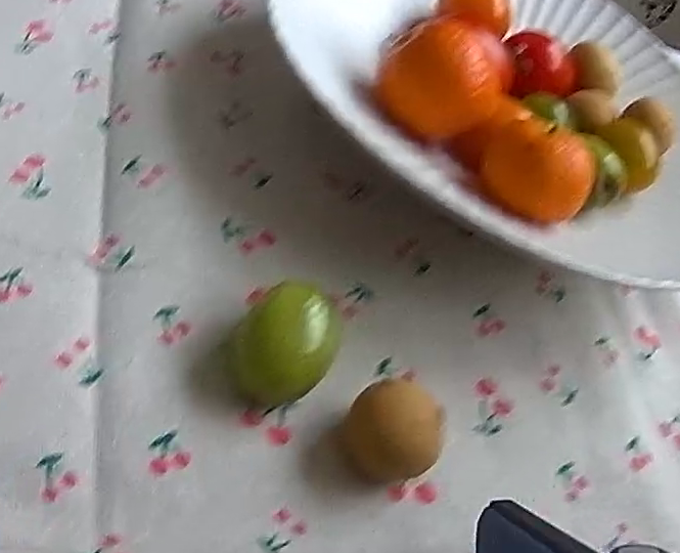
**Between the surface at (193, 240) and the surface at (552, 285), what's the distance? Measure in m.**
0.130 m

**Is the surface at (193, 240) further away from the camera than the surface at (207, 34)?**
no

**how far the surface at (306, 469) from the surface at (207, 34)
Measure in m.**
0.189 m

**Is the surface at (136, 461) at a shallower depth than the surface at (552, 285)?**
yes

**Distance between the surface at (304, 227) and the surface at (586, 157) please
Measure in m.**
0.098 m

